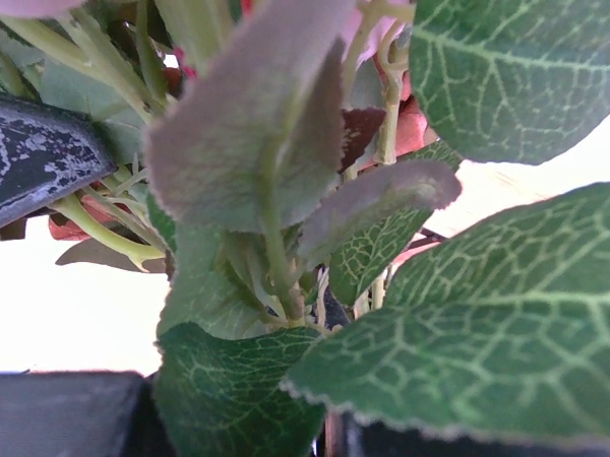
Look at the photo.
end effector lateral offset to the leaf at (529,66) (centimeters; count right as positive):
4.2
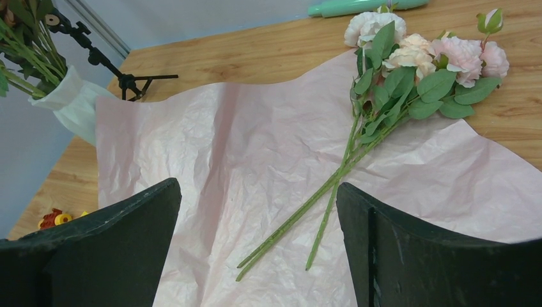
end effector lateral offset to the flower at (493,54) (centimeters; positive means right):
29.9
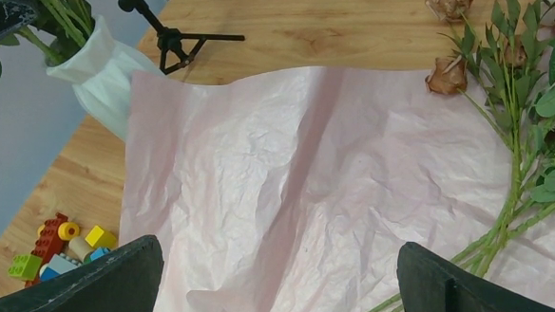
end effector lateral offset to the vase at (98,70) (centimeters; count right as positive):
-16.8
